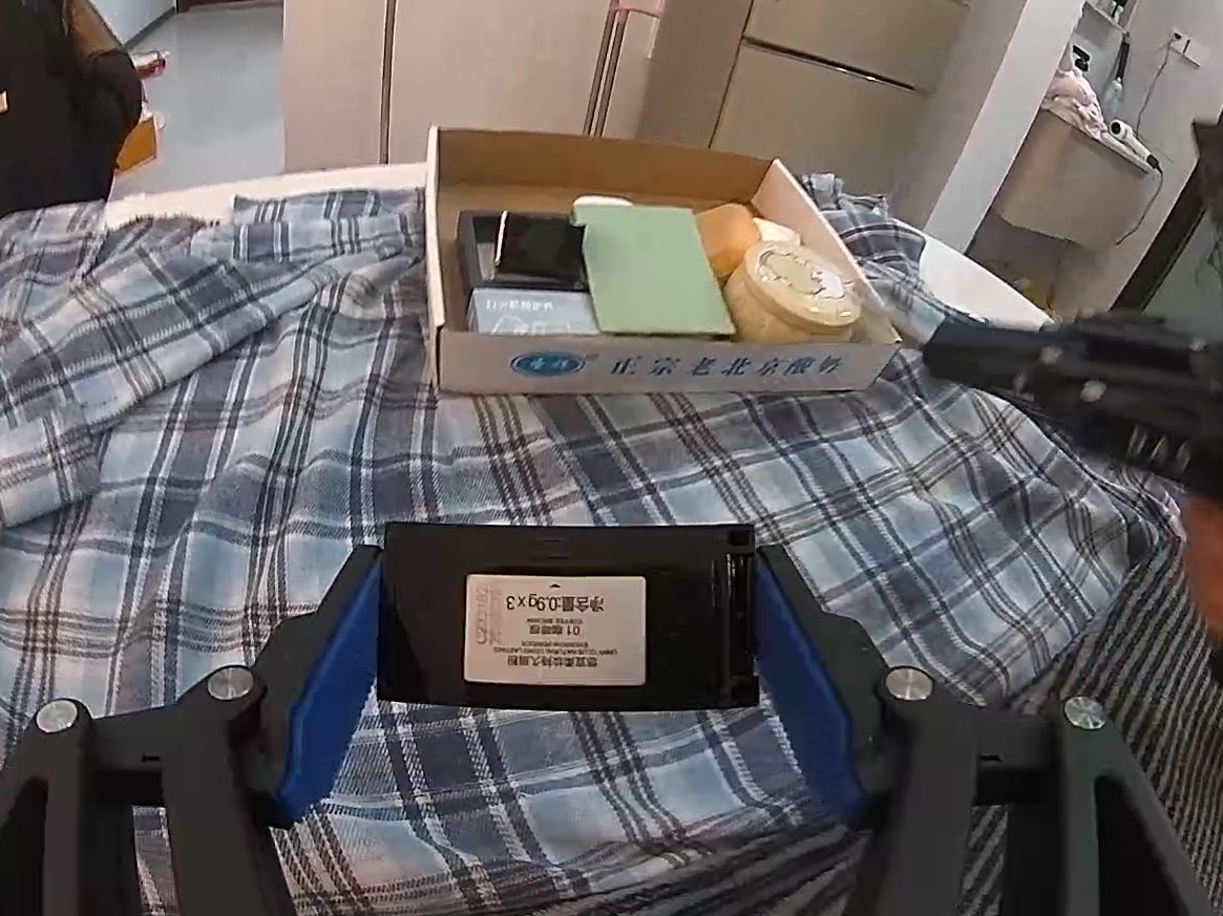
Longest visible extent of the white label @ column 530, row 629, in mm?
roughly 31 mm
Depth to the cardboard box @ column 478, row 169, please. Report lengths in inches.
roughly 15.5 in
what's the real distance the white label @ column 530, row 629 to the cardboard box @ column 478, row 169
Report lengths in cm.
roughly 34.3 cm
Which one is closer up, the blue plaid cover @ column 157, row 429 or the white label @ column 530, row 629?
the white label
